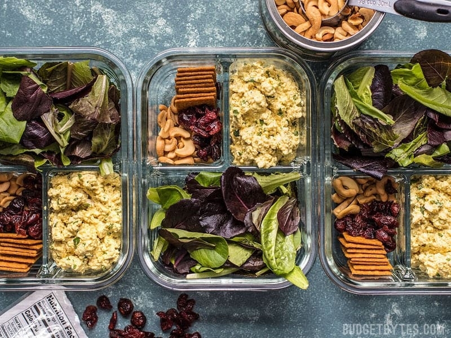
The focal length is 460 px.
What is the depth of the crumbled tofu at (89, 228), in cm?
39.7
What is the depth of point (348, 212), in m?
0.41
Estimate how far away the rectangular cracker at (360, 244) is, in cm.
40.7
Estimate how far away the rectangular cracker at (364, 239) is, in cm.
40.7
